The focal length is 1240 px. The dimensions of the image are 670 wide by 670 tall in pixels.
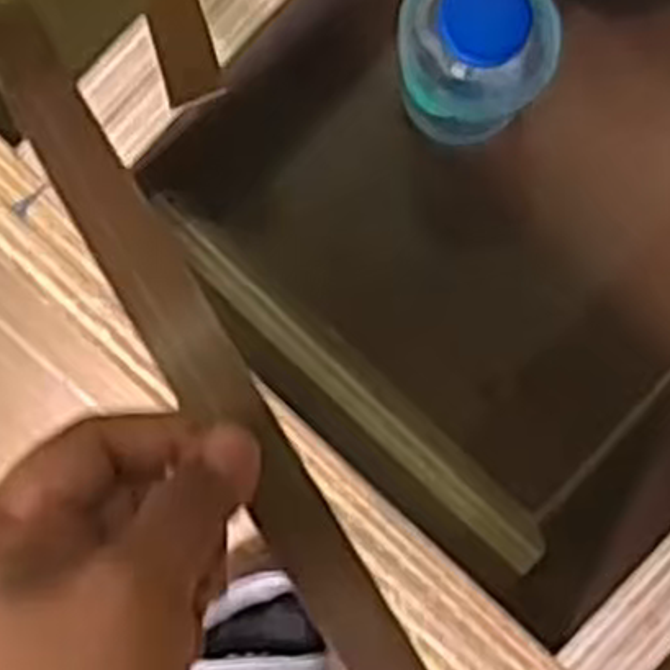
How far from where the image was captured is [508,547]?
0.61 m

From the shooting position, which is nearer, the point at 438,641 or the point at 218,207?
the point at 438,641

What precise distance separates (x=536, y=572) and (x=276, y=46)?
28.6 centimetres

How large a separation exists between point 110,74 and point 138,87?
0.041ft

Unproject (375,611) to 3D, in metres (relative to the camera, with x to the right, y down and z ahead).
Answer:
(0.014, 0.089, 0.404)

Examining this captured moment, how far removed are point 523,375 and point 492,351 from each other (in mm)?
21

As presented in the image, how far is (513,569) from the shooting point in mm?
604

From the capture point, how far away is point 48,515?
351 millimetres

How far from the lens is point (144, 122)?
1.607ft

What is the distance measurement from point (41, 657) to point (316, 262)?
353 mm

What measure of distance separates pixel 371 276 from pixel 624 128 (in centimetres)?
15.4

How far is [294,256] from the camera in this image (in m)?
0.64

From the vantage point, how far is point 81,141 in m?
0.39

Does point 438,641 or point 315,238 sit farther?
point 315,238

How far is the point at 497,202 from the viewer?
641 millimetres

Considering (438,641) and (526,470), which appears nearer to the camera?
(438,641)

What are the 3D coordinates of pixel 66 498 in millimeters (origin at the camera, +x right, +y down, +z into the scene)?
(-73, 45, 354)

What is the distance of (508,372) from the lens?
2.156ft

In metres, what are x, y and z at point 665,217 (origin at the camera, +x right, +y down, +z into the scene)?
(0.174, -0.062, 0.635)

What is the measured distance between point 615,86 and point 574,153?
0.135 feet

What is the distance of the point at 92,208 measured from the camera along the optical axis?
38.6 centimetres
